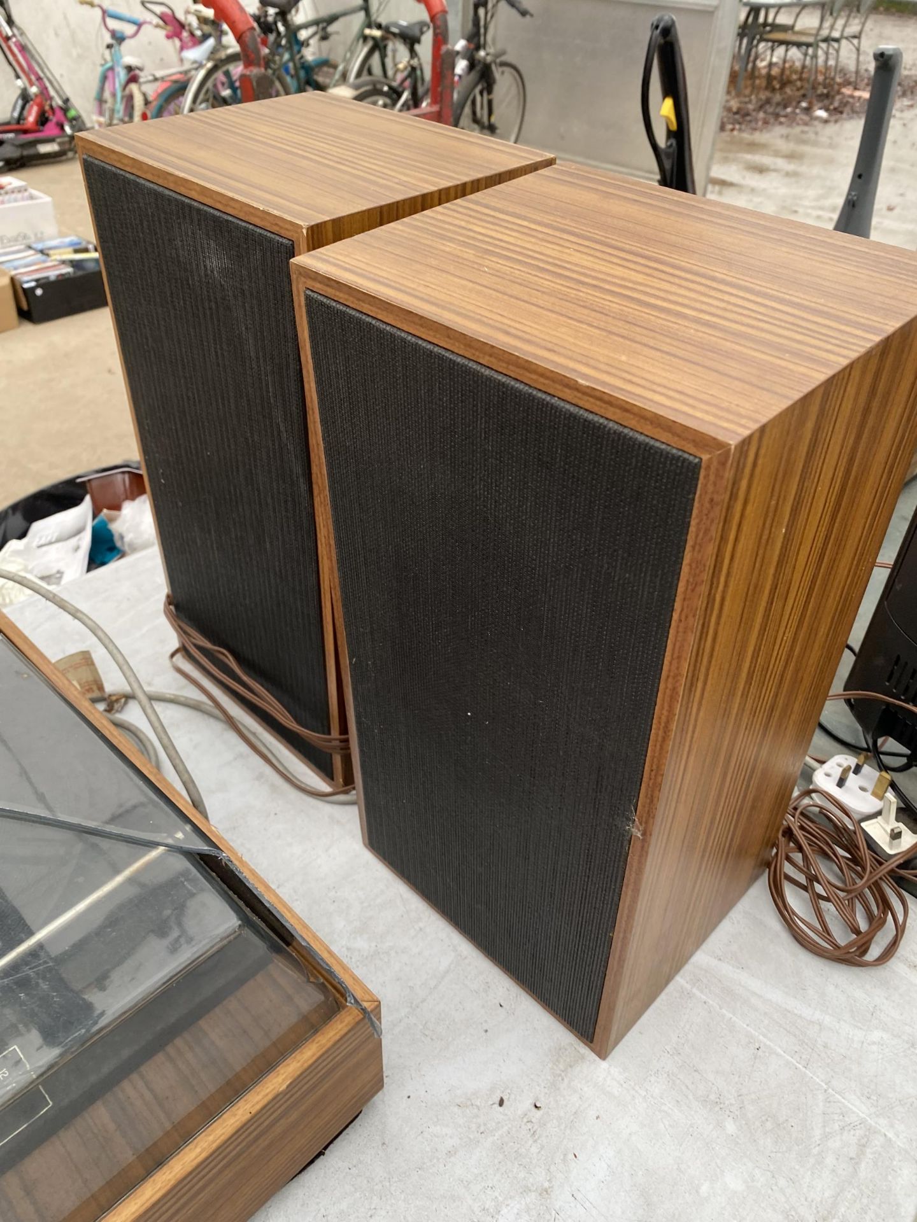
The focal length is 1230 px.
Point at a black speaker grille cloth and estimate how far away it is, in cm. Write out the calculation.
Location: (497, 637)
Opposite edges: (442, 350), (582, 1034)
Apparent size = √((582 - 442)² + (1034 - 350)²) = 698 px
True size ≈ 41.7 cm
Distance from the camera = focal length · true size / apparent size = 1230 · 41.7 / 698 = 73.5 cm
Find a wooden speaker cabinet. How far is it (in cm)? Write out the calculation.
Location: (246, 352)
Opposite edges: (251, 709), (265, 103)
Apparent size = √((265 - 251)² + (709 - 103)²) = 606 px
True size ≈ 43.2 cm
Distance from the camera = focal length · true size / apparent size = 1230 · 43.2 / 606 = 87.7 cm
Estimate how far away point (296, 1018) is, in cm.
75.8
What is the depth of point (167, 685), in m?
1.142
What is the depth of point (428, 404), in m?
0.681
